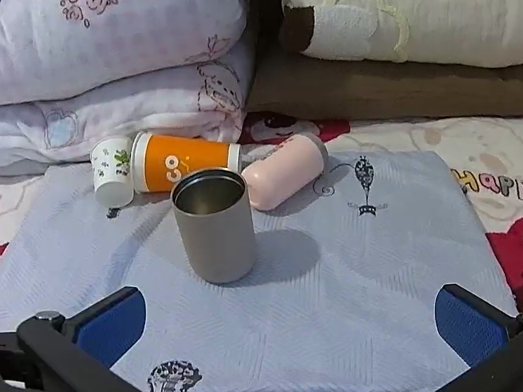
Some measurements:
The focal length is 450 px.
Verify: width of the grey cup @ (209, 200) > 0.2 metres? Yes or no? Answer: no
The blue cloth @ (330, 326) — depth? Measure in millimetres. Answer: The blue cloth @ (330, 326) sits about 420 millimetres away.
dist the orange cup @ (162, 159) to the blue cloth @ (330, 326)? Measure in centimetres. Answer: It's about 29.0 centimetres.
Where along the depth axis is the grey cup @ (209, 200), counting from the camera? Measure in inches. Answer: Around 17.9 inches.
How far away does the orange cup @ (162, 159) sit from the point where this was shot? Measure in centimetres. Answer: 54.8 centimetres or so.
